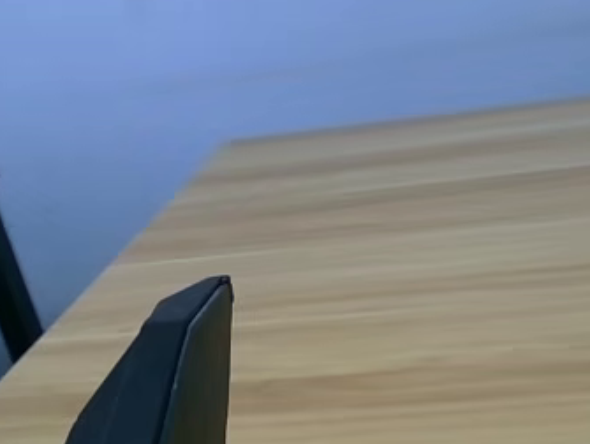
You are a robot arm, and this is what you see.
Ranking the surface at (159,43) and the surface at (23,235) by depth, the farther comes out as the surface at (23,235).
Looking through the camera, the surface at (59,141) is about 1.4 metres away.
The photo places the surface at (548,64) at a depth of 1.1 metres.
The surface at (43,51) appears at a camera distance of 1.3 metres.
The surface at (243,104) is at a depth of 1.3 metres.
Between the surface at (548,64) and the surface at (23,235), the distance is 1.1 metres.
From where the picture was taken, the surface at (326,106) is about 1.2 metres away.
